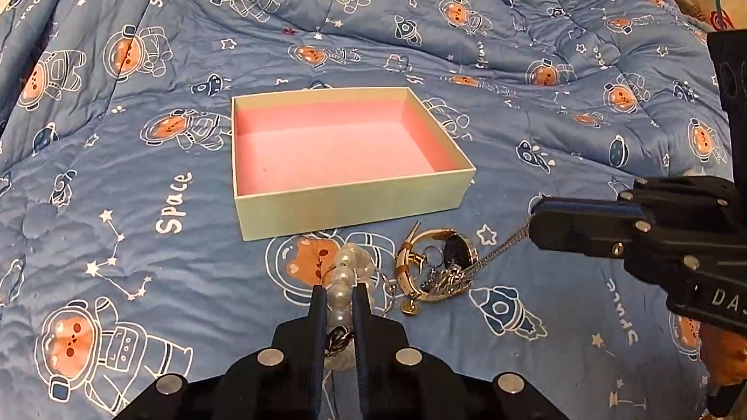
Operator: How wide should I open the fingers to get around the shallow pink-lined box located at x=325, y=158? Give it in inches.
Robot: 8.5 in
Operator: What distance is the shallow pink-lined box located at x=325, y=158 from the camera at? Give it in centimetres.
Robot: 33.3 cm
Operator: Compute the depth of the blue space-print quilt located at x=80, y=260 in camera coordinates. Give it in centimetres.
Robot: 21.3 cm
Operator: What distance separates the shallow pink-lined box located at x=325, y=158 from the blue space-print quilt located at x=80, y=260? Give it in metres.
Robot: 0.256 m
